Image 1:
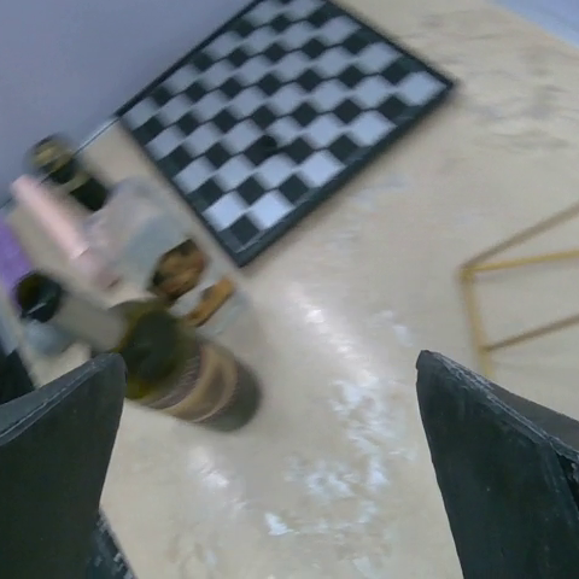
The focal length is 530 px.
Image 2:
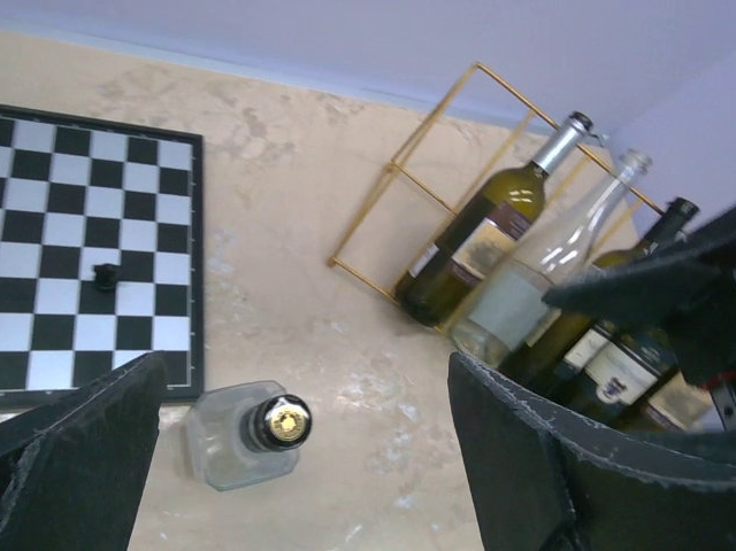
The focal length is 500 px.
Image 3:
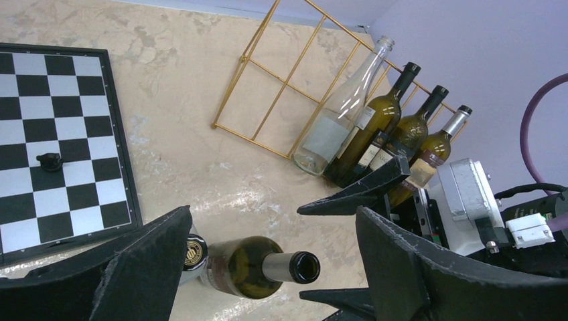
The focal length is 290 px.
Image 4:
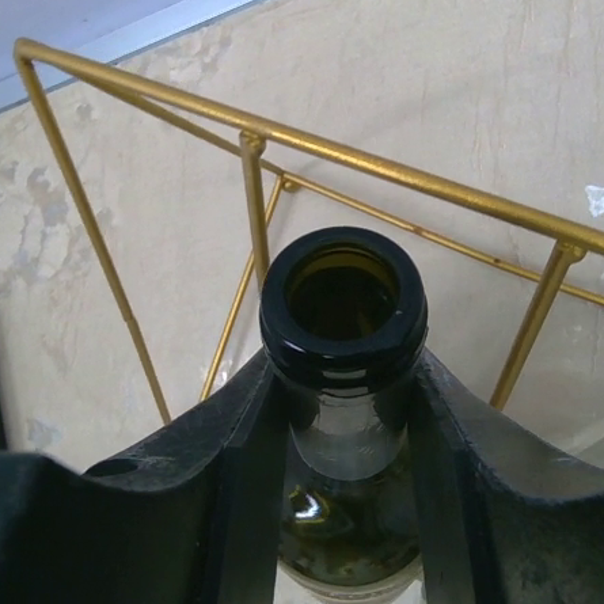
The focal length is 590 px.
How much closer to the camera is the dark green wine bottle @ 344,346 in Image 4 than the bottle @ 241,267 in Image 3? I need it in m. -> 0.22 m
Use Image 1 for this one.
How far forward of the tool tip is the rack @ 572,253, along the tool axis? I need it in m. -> 0.28 m
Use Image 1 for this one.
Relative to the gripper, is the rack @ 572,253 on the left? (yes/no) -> no
